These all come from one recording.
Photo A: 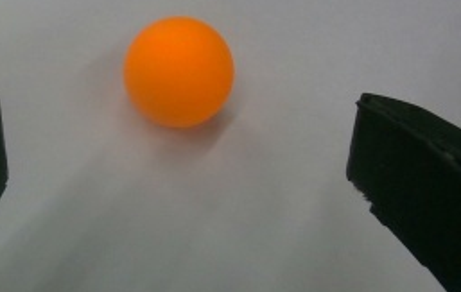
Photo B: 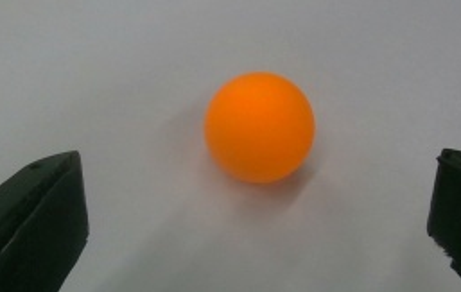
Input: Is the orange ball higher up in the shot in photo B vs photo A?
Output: no
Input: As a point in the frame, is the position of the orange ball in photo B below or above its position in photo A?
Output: below
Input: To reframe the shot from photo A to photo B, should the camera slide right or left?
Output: left
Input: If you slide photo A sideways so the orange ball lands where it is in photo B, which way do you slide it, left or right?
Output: right
